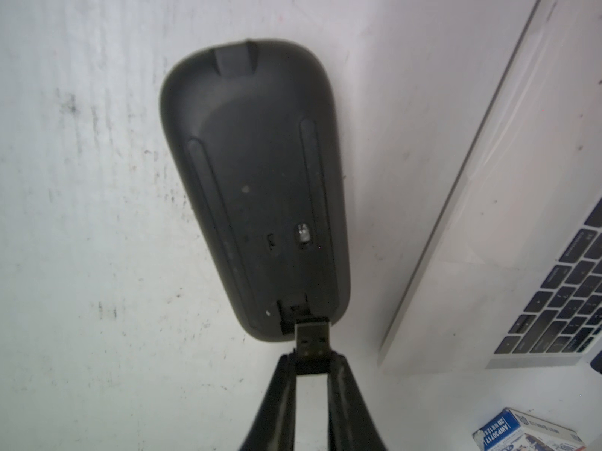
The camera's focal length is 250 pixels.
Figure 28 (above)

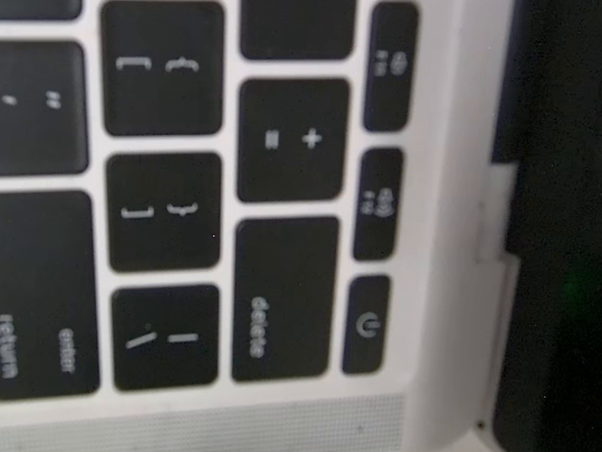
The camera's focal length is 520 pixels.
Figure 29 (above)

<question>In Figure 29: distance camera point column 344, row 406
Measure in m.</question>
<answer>0.09 meters</answer>
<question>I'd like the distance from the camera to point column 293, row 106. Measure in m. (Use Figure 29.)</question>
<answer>0.07 meters</answer>
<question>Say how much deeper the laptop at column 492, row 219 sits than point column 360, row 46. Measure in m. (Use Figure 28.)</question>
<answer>0.04 meters</answer>
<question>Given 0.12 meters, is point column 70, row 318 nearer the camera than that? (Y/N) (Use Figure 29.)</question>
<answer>Y</answer>
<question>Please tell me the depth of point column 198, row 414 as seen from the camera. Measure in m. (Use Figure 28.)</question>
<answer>0.16 meters</answer>
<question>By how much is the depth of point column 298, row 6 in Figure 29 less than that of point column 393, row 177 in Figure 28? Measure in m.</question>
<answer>0.05 meters</answer>
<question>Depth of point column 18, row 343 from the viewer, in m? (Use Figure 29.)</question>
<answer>0.07 meters</answer>
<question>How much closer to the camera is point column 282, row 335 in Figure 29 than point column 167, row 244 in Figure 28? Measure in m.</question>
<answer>0.03 meters</answer>
